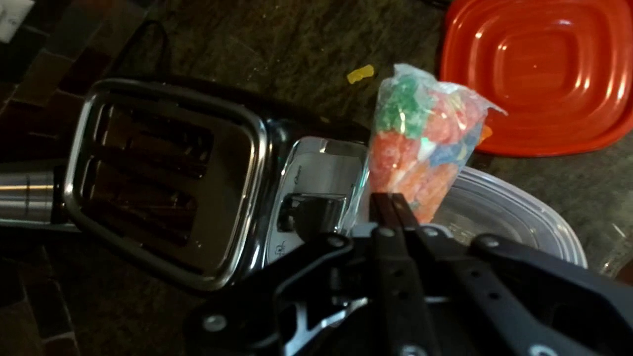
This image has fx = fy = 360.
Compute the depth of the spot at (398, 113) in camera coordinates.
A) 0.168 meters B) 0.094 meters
A)
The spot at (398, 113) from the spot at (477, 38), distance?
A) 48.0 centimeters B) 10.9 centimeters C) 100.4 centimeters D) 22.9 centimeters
D)
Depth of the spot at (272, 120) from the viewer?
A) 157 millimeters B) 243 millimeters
B)
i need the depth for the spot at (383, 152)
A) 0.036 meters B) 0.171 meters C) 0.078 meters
B)
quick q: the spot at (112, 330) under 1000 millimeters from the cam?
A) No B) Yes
B)
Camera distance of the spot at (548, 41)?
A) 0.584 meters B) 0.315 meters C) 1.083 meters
B)
